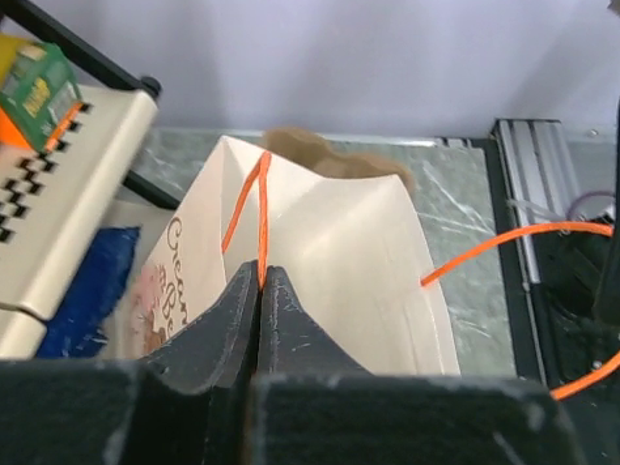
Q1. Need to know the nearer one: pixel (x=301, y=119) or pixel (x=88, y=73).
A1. pixel (x=88, y=73)

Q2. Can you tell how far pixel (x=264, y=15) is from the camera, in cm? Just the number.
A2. 63.9

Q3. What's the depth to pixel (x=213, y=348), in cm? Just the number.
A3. 8.6

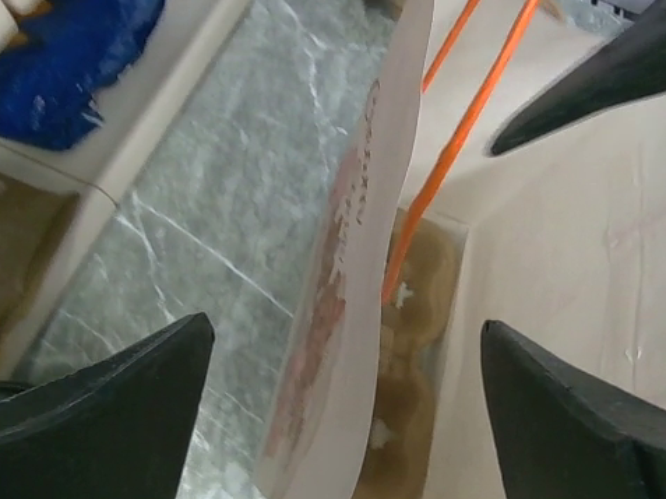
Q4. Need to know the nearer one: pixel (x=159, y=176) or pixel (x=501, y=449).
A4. pixel (x=501, y=449)

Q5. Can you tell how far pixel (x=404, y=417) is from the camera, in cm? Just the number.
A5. 38.2

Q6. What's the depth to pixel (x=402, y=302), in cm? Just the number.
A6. 41.8

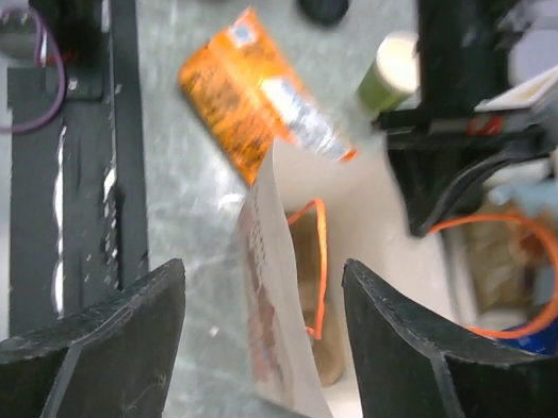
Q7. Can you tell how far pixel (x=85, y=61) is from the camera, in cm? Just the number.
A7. 57.5

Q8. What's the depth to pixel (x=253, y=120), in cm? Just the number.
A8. 58.4

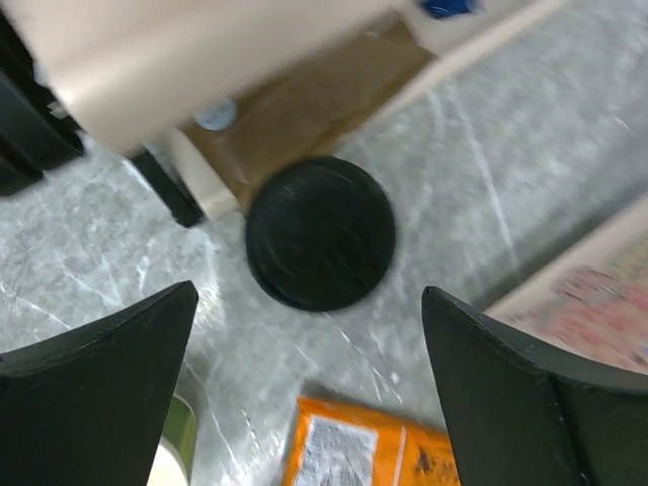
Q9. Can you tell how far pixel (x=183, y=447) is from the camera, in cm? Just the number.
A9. 23.4

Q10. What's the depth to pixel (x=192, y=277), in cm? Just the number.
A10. 31.7

